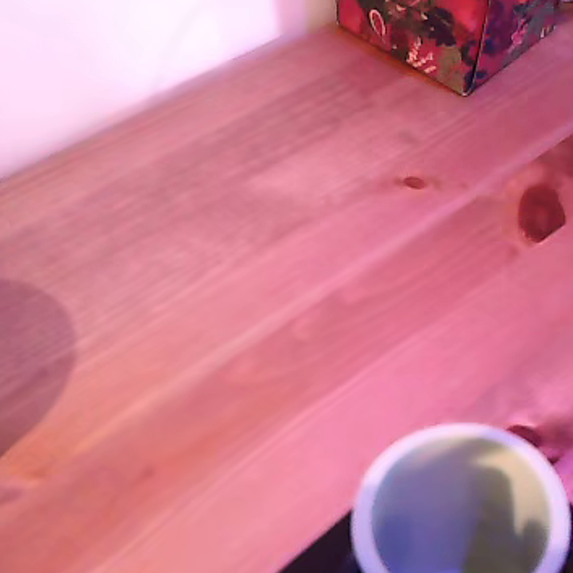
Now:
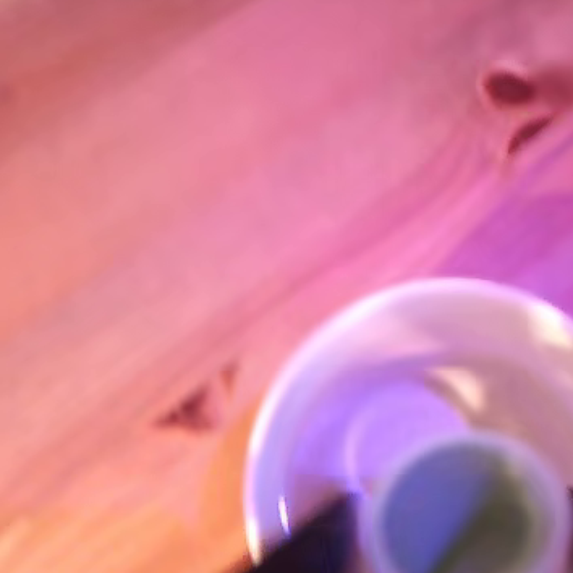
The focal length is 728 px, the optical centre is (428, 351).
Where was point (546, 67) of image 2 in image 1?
[549, 420]
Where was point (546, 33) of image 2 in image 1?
[546, 394]
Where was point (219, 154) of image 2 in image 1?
[307, 504]
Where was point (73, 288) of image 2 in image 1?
out of view
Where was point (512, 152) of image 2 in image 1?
hidden
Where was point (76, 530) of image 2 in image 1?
out of view
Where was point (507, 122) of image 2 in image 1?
hidden
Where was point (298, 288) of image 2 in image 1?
out of view
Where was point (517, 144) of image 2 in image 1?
hidden
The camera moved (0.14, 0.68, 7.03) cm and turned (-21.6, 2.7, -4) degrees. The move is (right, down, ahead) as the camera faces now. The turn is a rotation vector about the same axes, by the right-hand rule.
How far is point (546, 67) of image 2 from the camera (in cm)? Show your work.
Match in image 1: (549, 420)
Lens distortion: small
Without the rotation = (549, 420) rotated by (21.6, -2.7, 4) degrees = (522, 148)
Parallax in y = 148 - 67 = 81 px
Pixels from centre = 148 - 351 = -203 px
Depth = (focal length * move down - pixels from centre * move ahead) / parallax = (728 * 0.68 - (-203) * 7.03) / 81 = (495.04 - (-1427.09)) / 81 = 1922.13 / 81 = 23.7 cm
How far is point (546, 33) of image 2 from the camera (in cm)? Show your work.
Match in image 1: (546, 394)
Lens distortion: small
Without the rotation = (546, 394) rotated by (21.6, -2.7, 4) degrees = (522, 120)
Parallax in y = 120 - 33 = 87 px
Pixels from centre = 120 - 351 = -231 px
Depth = (focal length * move down - pixels from centre * move ahead) / parallax = (728 * 0.68 - (-231) * 7.03) / 87 = (495.04 - (-1623.93)) / 87 = 2118.97 / 87 = 24.4 cm
